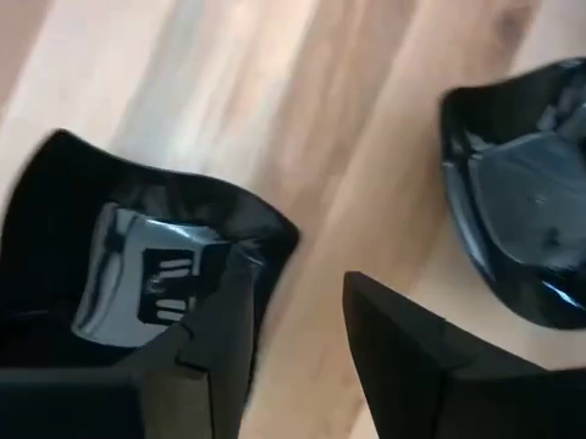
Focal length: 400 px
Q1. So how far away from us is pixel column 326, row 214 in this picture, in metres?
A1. 0.154 metres

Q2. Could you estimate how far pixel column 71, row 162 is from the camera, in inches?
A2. 5.7 inches

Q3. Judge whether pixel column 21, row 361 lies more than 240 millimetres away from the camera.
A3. No

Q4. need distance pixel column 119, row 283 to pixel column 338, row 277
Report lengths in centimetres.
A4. 8.5 centimetres

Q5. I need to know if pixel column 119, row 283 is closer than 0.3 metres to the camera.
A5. Yes

